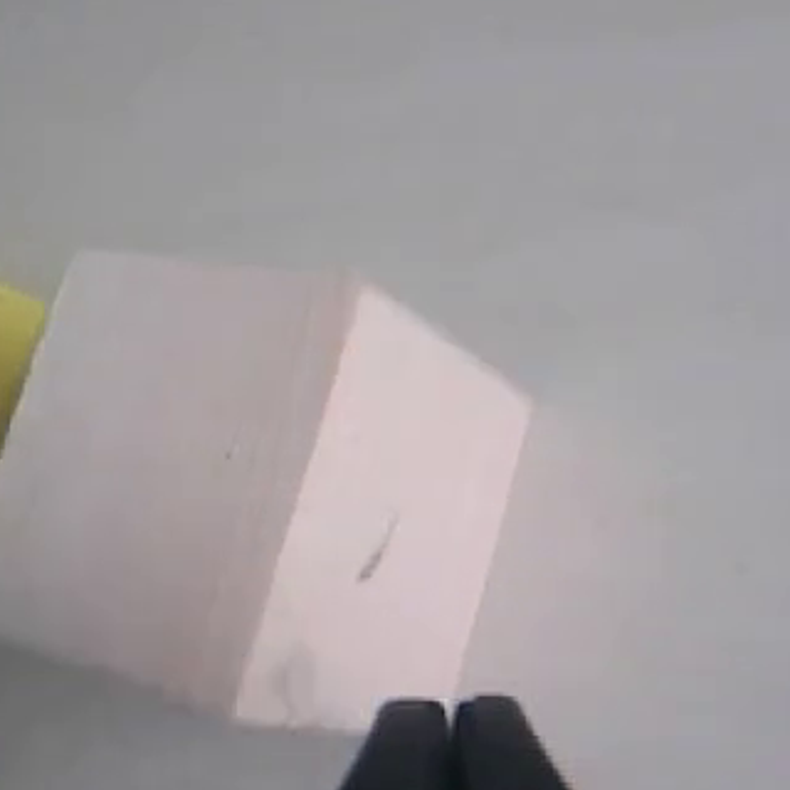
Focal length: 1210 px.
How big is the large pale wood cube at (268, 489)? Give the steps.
Real span ~ 11.0 cm
Opposite edges: (20, 404), (487, 564)
Span in pixels = sqrt((487 - 20)**2 + (564 - 404)**2) = 494 px
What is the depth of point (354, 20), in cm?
34.9
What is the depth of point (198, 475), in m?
0.231
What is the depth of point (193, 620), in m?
0.223
